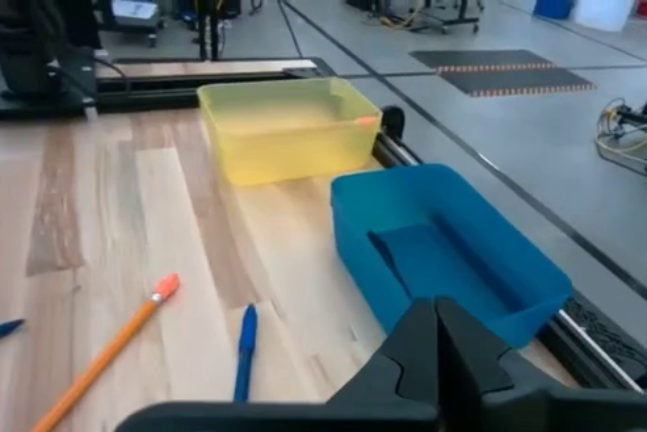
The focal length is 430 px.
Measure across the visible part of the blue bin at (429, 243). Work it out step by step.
Real size ≈ 20.1 cm
Edge pixels: (342, 178), (521, 346)
Size in the image = √((521 − 342)² + (346 − 178)²) = 245 px
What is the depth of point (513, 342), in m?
0.31
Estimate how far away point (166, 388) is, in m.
0.27
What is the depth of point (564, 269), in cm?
171.3
